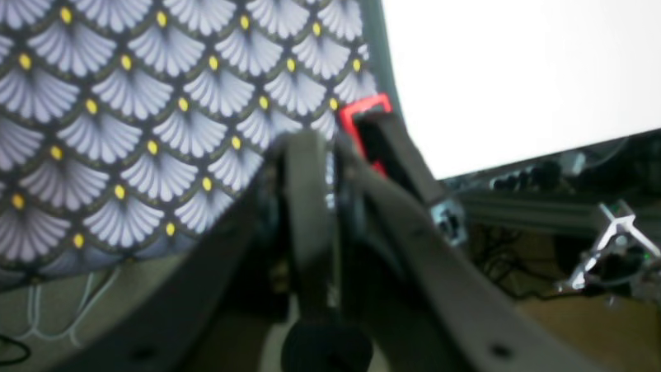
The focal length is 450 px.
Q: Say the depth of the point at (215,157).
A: approx. 22.2 centimetres
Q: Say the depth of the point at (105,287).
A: approx. 87.2 centimetres
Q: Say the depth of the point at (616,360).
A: approx. 138.5 centimetres
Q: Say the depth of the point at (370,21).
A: approx. 25.3 centimetres
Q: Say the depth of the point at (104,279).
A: approx. 87.0 centimetres
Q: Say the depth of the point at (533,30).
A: approx. 30.2 centimetres
